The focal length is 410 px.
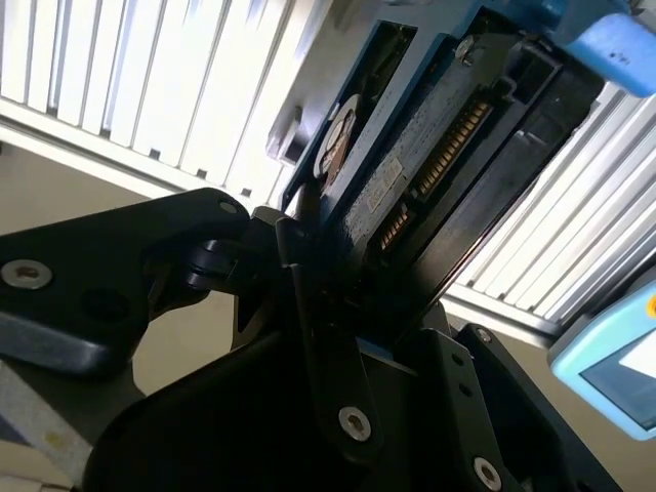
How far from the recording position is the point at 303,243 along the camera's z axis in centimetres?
12.2

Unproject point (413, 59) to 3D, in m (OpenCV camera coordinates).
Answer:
(0.026, -0.054, 0.119)

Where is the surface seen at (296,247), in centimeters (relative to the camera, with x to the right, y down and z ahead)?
(-0.8, 0.1, 11.6)

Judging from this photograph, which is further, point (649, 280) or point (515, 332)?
point (515, 332)

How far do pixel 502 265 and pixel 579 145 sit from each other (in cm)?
12.6

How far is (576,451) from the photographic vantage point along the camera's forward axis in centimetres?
9.0

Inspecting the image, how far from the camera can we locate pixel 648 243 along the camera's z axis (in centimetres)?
37.9

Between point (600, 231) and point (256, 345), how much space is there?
1.299ft

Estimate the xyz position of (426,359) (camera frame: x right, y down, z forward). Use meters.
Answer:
(0.025, 0.028, 0.099)

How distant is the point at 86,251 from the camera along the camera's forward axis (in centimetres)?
7.6

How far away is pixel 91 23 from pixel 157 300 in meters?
0.287

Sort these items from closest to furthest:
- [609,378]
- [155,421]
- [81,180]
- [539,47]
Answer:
[155,421] < [539,47] < [81,180] < [609,378]

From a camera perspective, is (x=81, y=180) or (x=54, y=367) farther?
(x=81, y=180)

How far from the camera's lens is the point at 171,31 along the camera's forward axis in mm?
287

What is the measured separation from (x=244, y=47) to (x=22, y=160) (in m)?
0.221

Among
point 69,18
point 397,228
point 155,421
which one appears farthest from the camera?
point 69,18

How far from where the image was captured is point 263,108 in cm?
31.5

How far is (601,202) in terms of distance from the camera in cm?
35.6

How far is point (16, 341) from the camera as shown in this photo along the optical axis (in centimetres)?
6.0

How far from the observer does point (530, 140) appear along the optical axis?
0.090m

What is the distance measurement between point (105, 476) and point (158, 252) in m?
0.048

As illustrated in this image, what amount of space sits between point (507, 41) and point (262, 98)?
9.74 inches

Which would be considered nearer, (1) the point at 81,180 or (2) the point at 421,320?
(2) the point at 421,320
